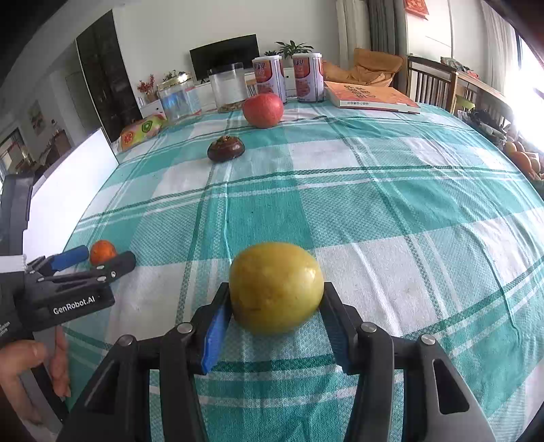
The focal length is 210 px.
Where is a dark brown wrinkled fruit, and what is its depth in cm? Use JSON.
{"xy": [227, 148], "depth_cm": 23.7}
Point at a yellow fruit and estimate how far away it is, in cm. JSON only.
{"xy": [276, 279], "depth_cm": 9.1}
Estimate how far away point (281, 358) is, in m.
0.103
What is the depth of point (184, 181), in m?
0.238
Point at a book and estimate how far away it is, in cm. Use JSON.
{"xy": [344, 96], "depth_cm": 34.8}
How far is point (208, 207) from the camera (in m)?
0.193
